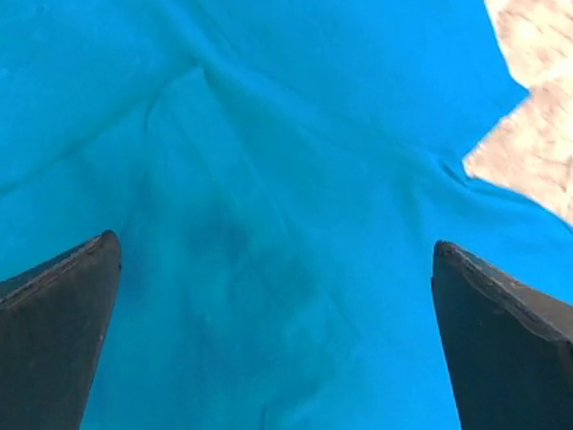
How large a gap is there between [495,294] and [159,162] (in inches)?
6.97

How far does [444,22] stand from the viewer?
0.989 ft

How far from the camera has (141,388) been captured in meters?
0.25

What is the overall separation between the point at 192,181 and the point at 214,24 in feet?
0.24

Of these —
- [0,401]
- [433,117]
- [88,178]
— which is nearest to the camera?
[0,401]

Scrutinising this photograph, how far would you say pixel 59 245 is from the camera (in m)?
0.23

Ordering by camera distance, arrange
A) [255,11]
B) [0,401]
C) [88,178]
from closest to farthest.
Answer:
1. [0,401]
2. [88,178]
3. [255,11]

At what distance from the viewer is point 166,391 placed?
10.08 inches

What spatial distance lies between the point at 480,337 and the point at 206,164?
0.17 metres

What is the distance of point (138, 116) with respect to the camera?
241 millimetres

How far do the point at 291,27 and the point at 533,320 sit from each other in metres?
0.21

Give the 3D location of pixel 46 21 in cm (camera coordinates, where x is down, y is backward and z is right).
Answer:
(-8.0, -22.2, -10.0)

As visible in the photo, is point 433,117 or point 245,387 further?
point 433,117

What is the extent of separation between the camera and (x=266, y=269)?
27.1cm

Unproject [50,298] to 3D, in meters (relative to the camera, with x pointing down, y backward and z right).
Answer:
(0.017, -0.110, -0.047)

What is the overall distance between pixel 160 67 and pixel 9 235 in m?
0.10

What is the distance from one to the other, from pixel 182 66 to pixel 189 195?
59 mm

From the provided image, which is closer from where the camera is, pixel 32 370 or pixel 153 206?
pixel 32 370

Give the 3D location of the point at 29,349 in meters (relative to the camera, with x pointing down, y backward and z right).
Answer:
(0.025, -0.102, -0.048)

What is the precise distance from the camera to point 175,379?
25.7cm

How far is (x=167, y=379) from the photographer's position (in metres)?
0.26

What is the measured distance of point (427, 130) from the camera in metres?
0.30
